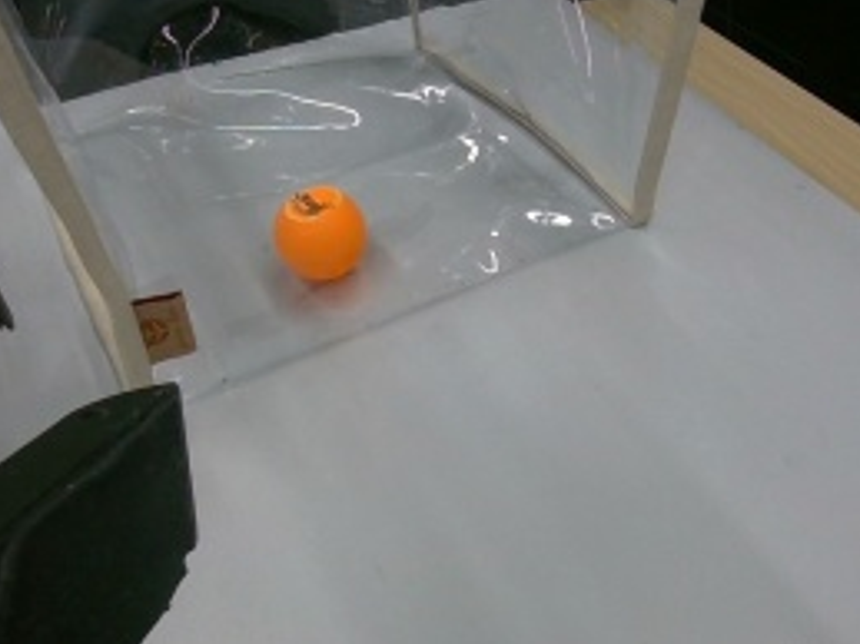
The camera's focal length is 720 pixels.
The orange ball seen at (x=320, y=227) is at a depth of 29.8 cm.
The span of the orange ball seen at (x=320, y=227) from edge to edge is 3.6 cm.
